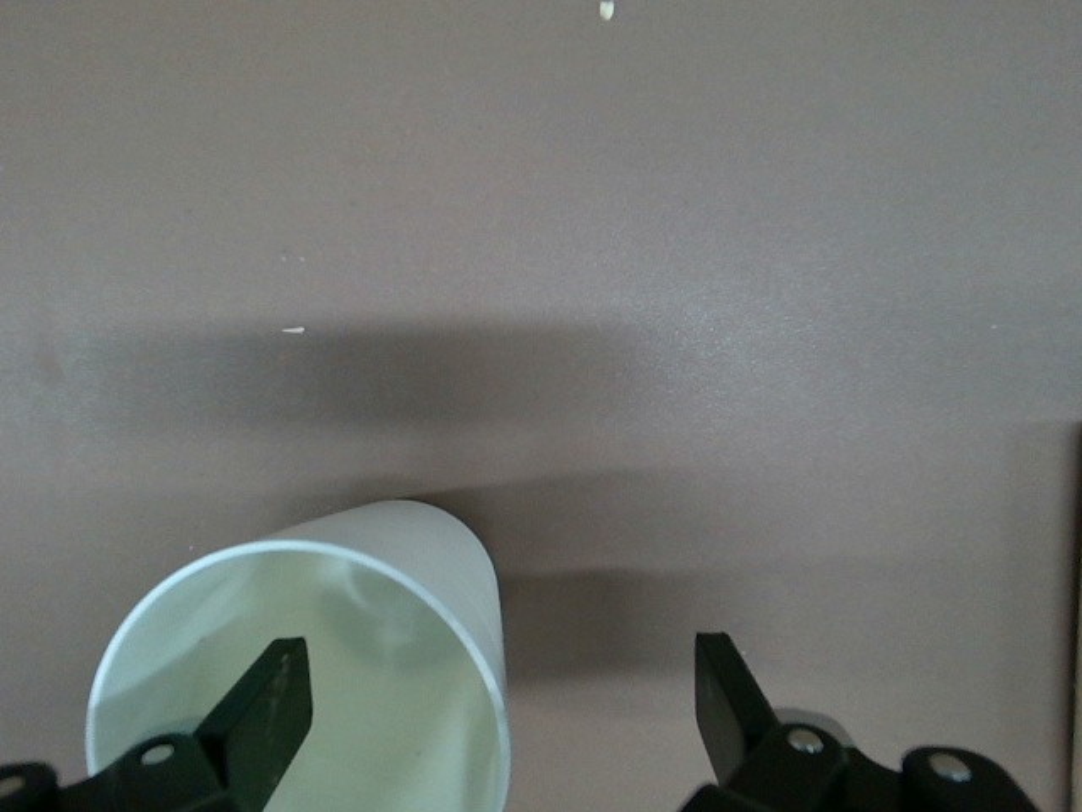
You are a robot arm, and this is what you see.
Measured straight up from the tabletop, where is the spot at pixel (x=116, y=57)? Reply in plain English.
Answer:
Its height is 0.0 centimetres.
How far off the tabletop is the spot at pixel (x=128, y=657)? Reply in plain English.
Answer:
It's 7.6 centimetres up.
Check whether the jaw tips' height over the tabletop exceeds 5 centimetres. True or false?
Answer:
false
